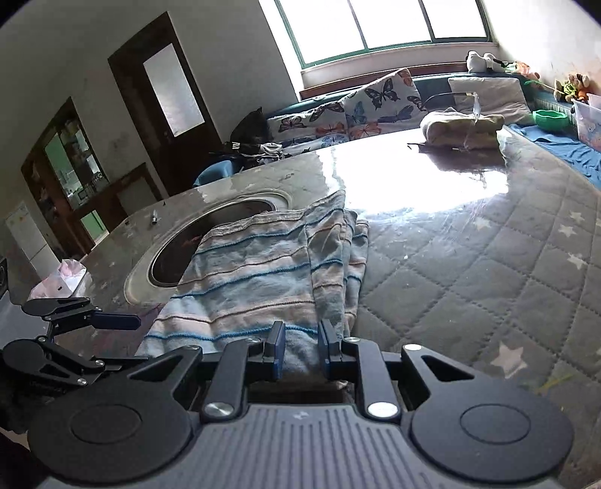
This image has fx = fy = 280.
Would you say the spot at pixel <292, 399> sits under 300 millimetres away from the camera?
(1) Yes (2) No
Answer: 1
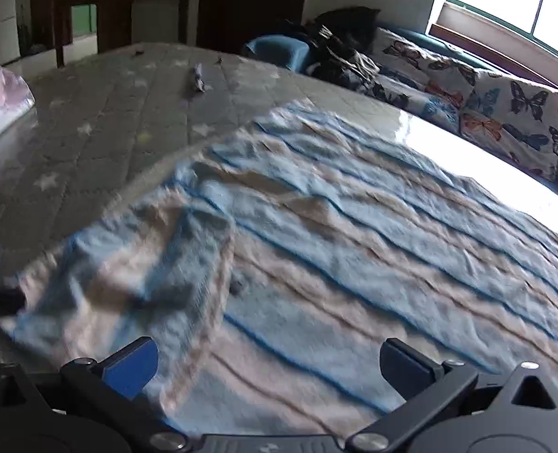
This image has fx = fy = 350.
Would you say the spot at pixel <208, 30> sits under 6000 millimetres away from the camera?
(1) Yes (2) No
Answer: 1
